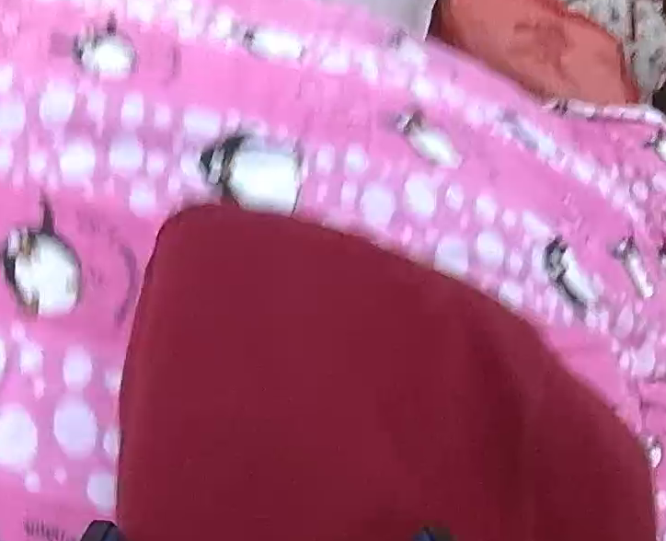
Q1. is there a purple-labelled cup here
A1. no

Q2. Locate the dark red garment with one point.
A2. (366, 515)

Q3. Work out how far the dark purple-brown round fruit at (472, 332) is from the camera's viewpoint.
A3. not in frame

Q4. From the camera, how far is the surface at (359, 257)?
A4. 7.7 inches

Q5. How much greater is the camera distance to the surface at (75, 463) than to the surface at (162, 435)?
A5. 1.4 inches

